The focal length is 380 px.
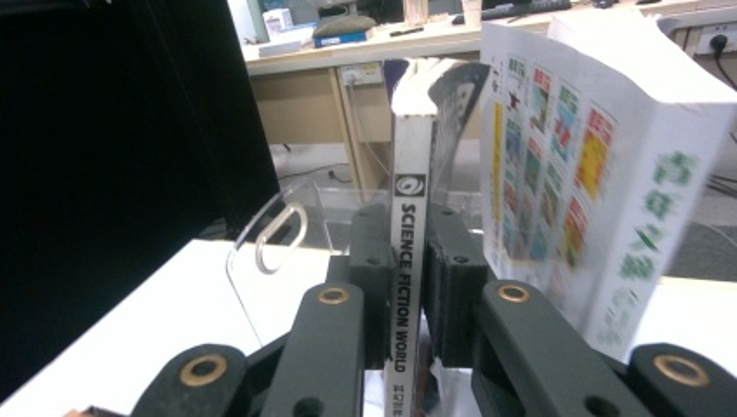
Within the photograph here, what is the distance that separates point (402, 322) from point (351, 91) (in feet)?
5.304

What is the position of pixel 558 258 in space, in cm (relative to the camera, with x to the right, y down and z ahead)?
(8.6, 2.2, 17.0)

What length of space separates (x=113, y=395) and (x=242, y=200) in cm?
127.9

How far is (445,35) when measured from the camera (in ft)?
4.518

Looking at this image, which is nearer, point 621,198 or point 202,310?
point 621,198

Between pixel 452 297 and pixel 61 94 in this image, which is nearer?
pixel 452 297

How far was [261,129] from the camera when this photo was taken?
138.1 cm

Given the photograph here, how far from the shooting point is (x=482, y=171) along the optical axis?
0.296 metres

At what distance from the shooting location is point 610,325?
0.433 feet

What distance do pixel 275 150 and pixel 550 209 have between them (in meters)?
2.711

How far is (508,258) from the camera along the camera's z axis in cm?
27.0

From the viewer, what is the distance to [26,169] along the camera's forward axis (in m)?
1.045

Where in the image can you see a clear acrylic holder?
(277,235)

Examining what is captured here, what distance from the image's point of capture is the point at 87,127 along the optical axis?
1.185 m

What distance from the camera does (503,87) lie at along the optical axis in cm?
23.6

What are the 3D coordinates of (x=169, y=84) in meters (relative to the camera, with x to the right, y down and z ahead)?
(-0.713, -0.449, 1.349)

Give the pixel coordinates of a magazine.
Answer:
(409, 174)

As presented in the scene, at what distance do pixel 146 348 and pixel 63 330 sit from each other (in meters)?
1.036

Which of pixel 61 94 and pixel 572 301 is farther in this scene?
pixel 61 94
